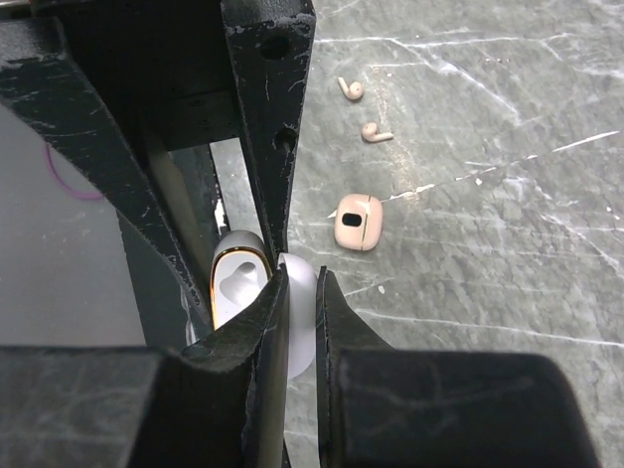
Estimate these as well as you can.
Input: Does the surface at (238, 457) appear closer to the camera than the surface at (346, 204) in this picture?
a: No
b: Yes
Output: b
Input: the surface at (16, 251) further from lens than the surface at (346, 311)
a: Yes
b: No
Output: a
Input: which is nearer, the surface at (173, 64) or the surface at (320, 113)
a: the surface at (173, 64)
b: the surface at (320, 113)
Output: a
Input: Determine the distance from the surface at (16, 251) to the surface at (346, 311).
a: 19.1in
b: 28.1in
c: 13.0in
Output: a
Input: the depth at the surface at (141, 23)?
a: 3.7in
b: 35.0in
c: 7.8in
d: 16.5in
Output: a
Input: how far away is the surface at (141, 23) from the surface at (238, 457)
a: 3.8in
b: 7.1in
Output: a
